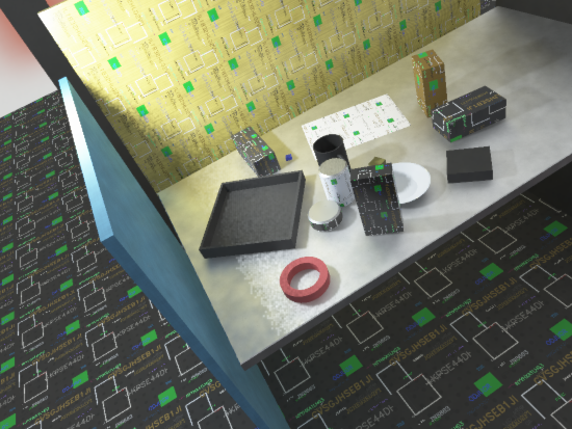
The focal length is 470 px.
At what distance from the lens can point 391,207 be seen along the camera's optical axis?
3.442ft

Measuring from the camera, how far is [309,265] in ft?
3.592

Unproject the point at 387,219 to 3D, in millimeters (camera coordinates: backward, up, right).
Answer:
(-1078, -12, 232)

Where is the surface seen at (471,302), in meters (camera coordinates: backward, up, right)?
(-1.831, -0.344, 0.724)

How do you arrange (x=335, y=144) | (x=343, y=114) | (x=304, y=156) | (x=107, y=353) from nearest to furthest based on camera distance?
(x=335, y=144)
(x=304, y=156)
(x=343, y=114)
(x=107, y=353)

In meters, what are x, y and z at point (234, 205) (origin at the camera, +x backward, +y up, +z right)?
(-1.360, 0.027, -0.146)

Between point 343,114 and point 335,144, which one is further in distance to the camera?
point 343,114

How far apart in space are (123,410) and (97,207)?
151.9 centimetres

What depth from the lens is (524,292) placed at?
5.880ft

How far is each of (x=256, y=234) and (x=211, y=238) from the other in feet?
0.420

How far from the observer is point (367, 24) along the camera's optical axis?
1670 mm

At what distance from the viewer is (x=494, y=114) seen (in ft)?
4.117

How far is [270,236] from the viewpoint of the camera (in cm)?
122.1

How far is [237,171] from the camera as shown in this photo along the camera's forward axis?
4.855ft

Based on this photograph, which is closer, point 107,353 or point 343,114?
point 343,114

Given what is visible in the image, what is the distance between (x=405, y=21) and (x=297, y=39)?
439mm

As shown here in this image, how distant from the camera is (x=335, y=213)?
1.161 m

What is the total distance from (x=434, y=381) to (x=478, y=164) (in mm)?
886

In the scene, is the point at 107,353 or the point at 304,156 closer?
the point at 304,156

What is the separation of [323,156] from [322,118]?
35.9cm

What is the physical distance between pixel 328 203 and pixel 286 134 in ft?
1.423

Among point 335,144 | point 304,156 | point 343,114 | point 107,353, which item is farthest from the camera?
point 107,353

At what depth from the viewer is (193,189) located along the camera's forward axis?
4.867 feet
